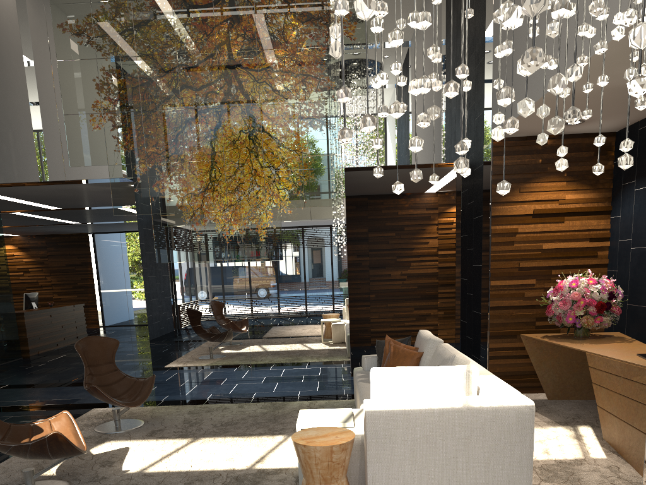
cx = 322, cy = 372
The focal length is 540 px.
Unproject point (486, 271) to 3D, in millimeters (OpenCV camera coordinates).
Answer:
(1842, -1140, 6120)

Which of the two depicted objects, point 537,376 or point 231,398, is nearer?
point 537,376

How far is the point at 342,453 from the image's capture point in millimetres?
3209

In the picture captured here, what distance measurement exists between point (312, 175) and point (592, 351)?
11.8ft

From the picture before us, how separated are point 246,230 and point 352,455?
12.3ft

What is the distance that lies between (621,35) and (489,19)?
494 cm

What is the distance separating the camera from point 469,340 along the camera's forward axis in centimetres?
701

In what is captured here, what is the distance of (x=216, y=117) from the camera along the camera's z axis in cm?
619

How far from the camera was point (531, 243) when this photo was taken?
5.95m

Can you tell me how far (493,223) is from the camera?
5.91 m

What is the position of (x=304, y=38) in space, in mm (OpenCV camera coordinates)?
(-206, -3695, 6015)

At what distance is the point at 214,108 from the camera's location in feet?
20.2

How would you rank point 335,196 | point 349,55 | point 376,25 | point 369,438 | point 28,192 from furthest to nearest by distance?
point 28,192, point 349,55, point 335,196, point 369,438, point 376,25

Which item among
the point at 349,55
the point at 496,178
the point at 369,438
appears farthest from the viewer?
the point at 349,55

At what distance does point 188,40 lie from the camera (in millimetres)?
6042

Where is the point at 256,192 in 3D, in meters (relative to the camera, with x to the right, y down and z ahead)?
(-0.78, -2.10, 6.34)

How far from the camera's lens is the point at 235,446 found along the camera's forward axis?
481 centimetres

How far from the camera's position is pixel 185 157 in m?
6.28

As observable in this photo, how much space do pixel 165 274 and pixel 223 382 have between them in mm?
1676

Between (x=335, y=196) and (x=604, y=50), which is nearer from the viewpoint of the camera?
(x=604, y=50)

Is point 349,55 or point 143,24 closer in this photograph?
point 143,24

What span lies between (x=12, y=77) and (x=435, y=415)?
7.22 metres

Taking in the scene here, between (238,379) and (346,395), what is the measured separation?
74.2 inches
